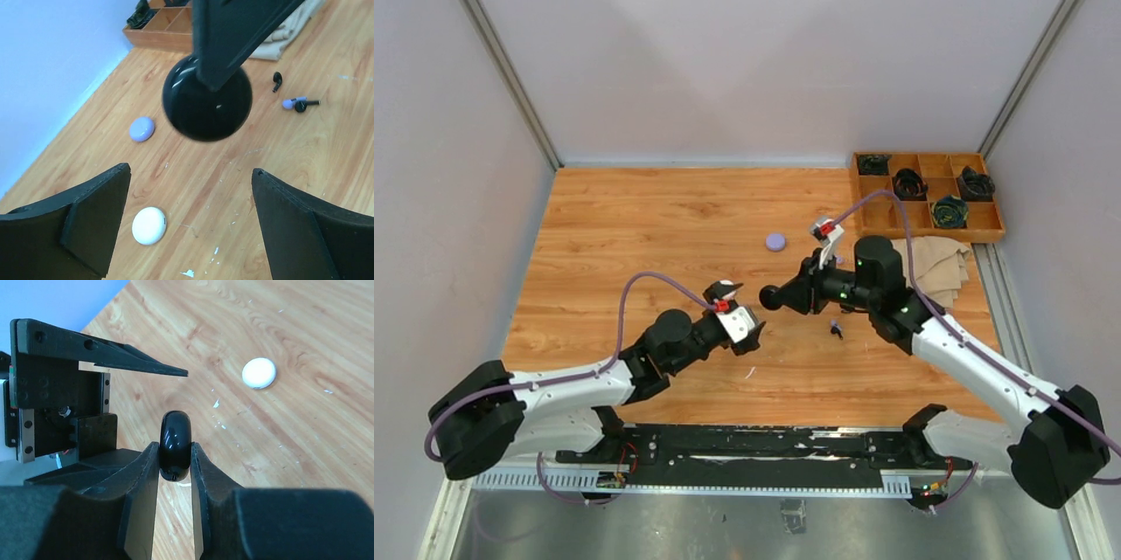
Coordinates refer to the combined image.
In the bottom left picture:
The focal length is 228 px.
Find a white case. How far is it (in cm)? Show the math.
Pixel: (259, 373)
Edges: (242, 373), (276, 373)
Span in the image = 276 - 242 = 34 px
Real span ≈ 5.0 cm
Distance from the camera = focal length * real span / span in the image = 228 * 5.0 / 34 = 33.5 cm
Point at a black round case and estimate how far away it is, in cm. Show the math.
Pixel: (176, 446)
Edges: (173, 481), (176, 411)
Span in the image = sqrt((176 - 173)^2 + (481 - 411)^2) = 70 px
Real span ≈ 4.6 cm
Distance from the camera = focal length * real span / span in the image = 228 * 4.6 / 70 = 15.0 cm
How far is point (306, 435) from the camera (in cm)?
30.1
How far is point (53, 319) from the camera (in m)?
0.627
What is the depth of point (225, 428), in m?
0.356
